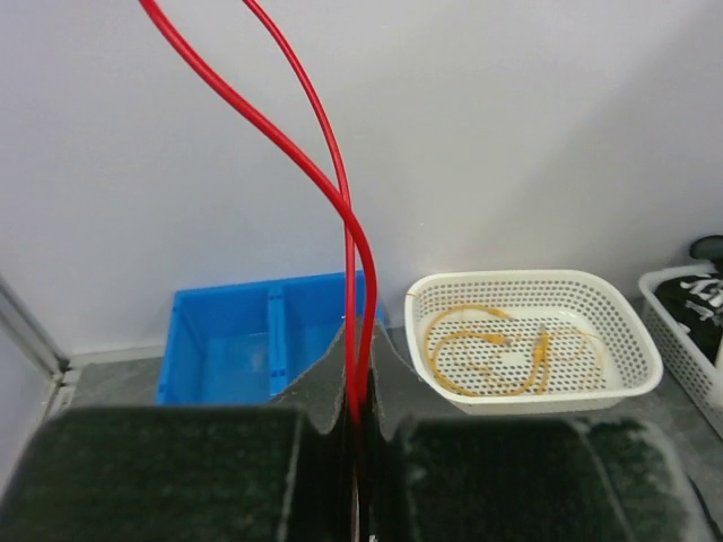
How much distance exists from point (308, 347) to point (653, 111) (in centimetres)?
60.6

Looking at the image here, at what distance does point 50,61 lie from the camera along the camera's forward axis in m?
0.444

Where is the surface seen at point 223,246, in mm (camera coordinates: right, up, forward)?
(-209, 38, 639)

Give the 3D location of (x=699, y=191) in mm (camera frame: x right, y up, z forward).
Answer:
(529, 130, 697)

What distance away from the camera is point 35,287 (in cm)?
63.7

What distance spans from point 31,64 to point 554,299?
31.12 inches

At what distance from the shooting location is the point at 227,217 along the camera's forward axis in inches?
23.81

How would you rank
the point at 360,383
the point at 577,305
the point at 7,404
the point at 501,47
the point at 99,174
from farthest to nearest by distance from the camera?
the point at 577,305 → the point at 7,404 → the point at 99,174 → the point at 501,47 → the point at 360,383

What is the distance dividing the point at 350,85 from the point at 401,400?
1.606ft

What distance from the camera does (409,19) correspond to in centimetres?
46.7

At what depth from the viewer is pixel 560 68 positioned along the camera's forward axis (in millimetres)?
528

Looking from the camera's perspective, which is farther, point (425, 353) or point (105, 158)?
point (425, 353)

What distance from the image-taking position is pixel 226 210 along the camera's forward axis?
0.597 metres

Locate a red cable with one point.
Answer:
[334,194]

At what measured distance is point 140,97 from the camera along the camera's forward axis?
0.481 meters

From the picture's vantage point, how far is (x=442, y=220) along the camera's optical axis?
2.183 feet

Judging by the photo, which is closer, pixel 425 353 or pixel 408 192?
pixel 408 192

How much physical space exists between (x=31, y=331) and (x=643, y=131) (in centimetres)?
94.5
